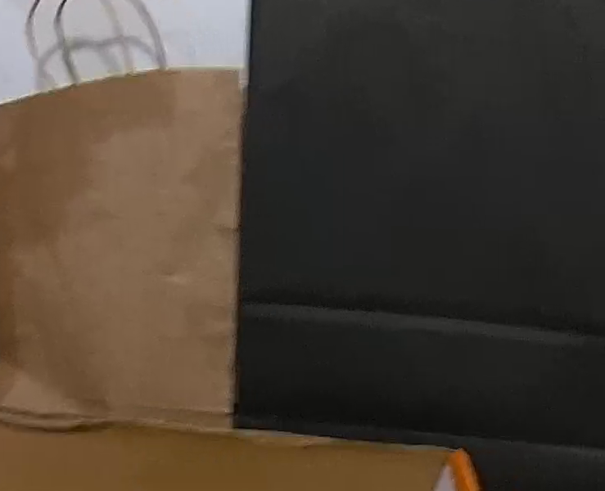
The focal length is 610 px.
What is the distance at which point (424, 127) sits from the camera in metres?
0.308

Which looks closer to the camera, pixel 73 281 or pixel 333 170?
pixel 333 170

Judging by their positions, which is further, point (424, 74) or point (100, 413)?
point (100, 413)

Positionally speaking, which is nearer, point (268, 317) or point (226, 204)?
point (268, 317)

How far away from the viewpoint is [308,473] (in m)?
0.287

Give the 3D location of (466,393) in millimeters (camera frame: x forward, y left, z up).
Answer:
(312, -89, -75)

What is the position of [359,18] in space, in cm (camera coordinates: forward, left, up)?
(31.0, -3.2, 12.3)

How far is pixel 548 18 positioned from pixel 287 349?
23.3cm

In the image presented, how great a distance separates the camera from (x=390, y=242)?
0.314 meters

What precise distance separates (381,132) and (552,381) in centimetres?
15.8

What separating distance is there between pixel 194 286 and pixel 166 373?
2.26 inches

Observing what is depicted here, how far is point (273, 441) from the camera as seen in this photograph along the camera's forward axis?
11.32 inches

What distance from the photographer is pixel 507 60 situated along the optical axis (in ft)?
0.981

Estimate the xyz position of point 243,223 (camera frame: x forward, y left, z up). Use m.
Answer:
(0.324, 0.031, 0.012)

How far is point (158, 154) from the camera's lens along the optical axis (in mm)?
374

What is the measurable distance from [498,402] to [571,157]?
0.447ft

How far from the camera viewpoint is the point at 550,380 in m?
0.304

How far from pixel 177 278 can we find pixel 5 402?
0.173m

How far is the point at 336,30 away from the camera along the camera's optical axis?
31.2cm

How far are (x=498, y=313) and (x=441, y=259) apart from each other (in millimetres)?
41

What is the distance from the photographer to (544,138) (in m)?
0.297
